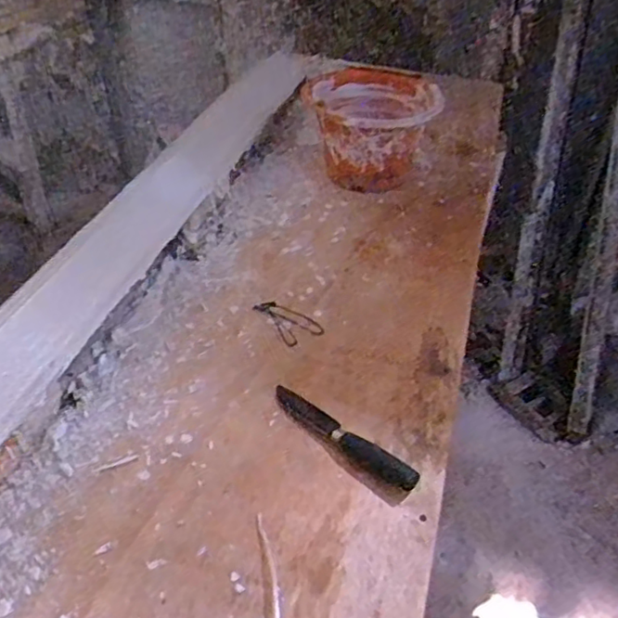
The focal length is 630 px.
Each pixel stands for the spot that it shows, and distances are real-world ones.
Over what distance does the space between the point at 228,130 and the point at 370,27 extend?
2.554ft

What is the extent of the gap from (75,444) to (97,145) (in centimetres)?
180.5

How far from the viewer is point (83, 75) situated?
82.88 inches

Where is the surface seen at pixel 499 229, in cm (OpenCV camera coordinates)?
(52.2, -21.7, 173.3)

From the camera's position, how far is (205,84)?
197.6 cm

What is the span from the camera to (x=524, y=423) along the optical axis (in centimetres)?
180.4

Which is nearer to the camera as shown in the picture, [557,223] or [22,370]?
[22,370]

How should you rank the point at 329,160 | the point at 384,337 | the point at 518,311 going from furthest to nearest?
the point at 518,311 → the point at 329,160 → the point at 384,337

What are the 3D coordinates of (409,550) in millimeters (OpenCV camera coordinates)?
(100, 241, 632)

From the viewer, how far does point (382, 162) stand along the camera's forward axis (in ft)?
3.568

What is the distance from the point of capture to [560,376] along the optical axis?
1.728 meters

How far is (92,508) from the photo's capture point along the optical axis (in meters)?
0.652

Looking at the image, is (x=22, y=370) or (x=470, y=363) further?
(x=470, y=363)

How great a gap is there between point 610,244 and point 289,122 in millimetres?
801

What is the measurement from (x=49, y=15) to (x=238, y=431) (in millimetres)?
1775

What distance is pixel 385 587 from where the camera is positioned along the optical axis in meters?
0.602

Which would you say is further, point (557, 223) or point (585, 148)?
point (557, 223)

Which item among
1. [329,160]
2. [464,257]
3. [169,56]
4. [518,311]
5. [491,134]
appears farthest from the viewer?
[169,56]

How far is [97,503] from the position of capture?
0.656m

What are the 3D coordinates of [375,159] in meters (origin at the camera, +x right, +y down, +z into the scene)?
(0.113, -0.255, 1.079)

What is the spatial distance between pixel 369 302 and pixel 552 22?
0.848 m

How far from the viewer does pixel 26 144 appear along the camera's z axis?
1830 millimetres

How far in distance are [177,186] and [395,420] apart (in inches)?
22.35
